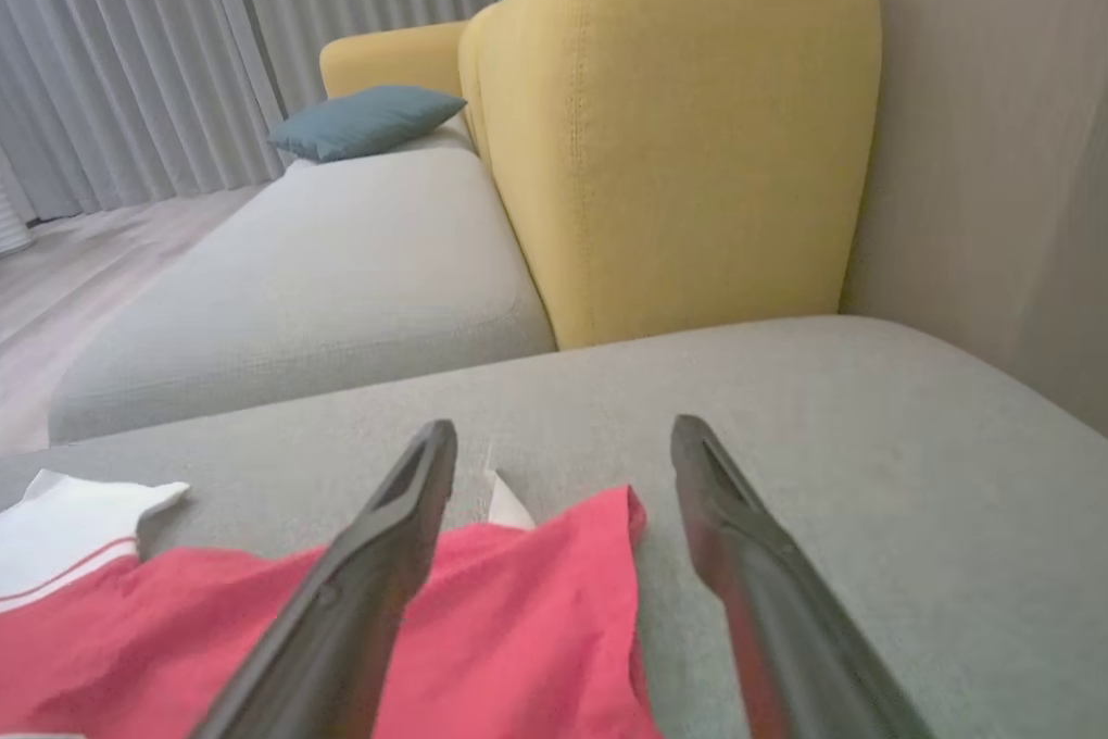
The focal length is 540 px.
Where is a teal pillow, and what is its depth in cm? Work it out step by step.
Pixel: (360, 124)
Edge pixels: (278, 147), (456, 98)
Size in the image = √((456 - 278)² + (147 - 98)²) = 185 px
Physical size ≈ 54.8 cm
Depth = focal length · physical size / size in the image = 540 · 54.8 / 185 = 160.0 cm
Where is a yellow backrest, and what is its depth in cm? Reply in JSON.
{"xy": [672, 73], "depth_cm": 42.3}
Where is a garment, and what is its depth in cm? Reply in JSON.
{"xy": [99, 660], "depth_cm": 20.2}
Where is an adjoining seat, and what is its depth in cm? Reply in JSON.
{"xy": [354, 287], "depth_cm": 62.8}
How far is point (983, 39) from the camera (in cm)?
38.8
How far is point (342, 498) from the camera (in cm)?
29.7
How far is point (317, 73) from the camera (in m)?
3.09
